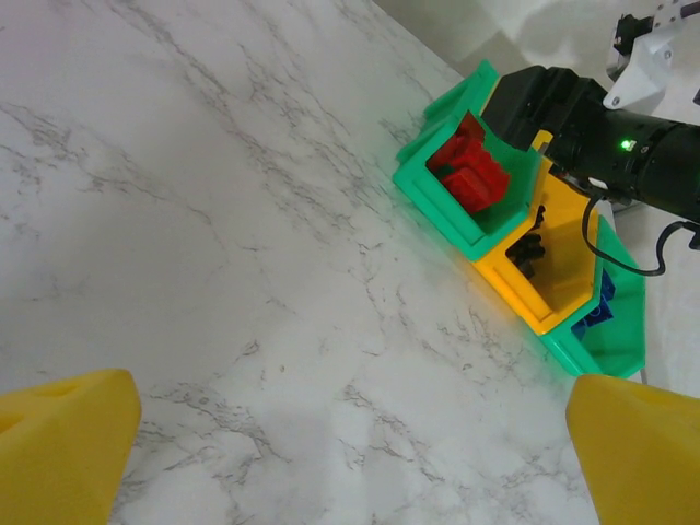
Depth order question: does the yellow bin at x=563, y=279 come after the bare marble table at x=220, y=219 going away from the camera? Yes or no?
Yes.
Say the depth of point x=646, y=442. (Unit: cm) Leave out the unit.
7.5
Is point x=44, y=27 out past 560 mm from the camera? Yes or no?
No.
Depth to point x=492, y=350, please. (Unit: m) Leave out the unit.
0.447
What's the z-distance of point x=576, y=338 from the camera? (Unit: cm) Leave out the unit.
49.9
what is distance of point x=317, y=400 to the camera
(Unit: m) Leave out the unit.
0.307
